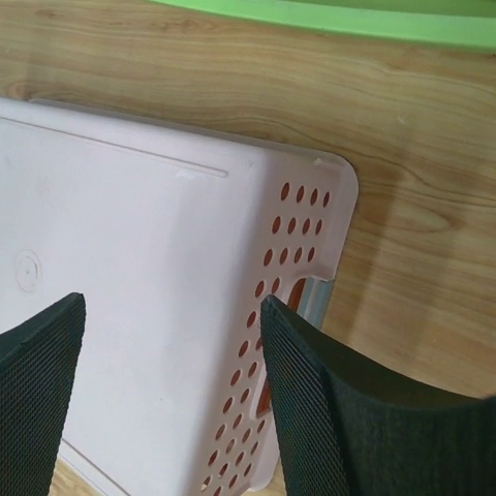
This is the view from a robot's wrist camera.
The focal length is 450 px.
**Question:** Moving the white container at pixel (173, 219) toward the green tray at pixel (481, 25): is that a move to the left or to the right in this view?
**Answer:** right

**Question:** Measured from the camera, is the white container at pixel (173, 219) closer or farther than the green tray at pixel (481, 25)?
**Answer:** farther

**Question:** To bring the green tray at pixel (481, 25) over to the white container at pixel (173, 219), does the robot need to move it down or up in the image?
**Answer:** down

